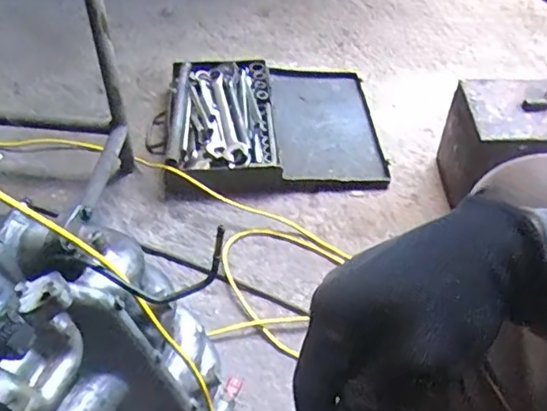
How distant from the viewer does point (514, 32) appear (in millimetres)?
1440

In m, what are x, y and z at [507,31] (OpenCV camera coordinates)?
(0.592, -0.440, 1.446)

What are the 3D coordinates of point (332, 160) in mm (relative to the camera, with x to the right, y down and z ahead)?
(113, -87, 1100)

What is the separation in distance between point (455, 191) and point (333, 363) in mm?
812

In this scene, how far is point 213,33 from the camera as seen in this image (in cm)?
141.2

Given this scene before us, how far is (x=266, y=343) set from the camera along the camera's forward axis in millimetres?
818

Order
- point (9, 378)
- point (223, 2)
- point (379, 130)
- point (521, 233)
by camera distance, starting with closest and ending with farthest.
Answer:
point (521, 233), point (9, 378), point (379, 130), point (223, 2)

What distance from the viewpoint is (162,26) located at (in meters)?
1.409

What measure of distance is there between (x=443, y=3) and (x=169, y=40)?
765 millimetres

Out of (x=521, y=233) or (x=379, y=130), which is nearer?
(x=521, y=233)

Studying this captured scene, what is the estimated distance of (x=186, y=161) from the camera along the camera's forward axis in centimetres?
101.1

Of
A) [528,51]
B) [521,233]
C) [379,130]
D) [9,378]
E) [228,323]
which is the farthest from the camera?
[528,51]

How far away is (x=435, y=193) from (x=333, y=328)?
0.824 metres

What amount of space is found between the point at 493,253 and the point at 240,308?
2.060 ft

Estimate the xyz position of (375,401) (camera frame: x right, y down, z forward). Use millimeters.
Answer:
(49, 95, 277)

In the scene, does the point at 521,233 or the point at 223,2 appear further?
the point at 223,2

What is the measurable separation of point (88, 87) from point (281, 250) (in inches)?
23.57

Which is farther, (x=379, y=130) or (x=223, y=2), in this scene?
(x=223, y=2)

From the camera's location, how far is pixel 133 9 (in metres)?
1.419

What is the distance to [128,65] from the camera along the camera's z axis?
1.284 meters

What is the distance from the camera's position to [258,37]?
139.0 cm

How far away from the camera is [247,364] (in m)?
0.797

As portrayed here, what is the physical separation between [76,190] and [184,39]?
53.7cm
